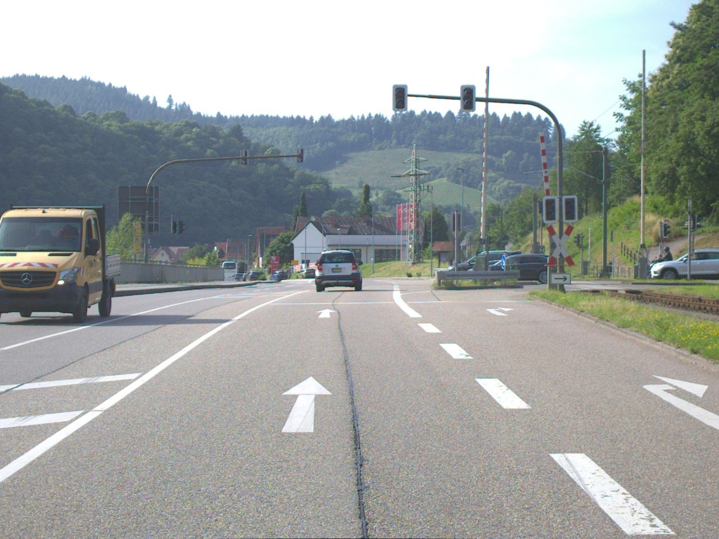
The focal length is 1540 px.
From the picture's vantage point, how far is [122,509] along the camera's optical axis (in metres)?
8.62

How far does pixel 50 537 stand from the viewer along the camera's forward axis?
776cm

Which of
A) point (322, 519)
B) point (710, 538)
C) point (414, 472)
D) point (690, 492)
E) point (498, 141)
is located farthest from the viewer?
point (498, 141)

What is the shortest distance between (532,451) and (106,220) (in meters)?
22.6

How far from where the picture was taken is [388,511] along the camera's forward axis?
8.59 meters

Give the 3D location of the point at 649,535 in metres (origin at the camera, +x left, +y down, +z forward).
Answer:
(-1.48, 1.35, 7.90)

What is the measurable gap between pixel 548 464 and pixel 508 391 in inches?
189

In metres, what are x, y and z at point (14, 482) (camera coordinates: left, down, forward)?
(2.11, 1.30, 9.41)

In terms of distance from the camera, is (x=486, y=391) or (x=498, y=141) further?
(x=498, y=141)

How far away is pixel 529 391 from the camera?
599 inches

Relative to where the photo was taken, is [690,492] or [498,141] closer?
[690,492]

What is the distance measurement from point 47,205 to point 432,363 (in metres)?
16.9

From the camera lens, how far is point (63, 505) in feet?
28.4

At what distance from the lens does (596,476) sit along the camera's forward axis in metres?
9.80

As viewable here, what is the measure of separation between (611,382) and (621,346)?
5375mm

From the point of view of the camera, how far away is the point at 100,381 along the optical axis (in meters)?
16.2

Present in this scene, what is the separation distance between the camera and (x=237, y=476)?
982 cm

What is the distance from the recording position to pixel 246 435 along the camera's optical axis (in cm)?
1180

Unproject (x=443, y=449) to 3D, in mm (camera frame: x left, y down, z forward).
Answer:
(-601, 1280, 11028)

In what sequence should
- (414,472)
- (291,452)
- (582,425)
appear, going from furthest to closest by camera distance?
1. (582,425)
2. (291,452)
3. (414,472)

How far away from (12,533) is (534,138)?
39365 millimetres

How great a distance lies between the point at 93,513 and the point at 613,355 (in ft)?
40.3

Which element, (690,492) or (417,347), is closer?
(690,492)
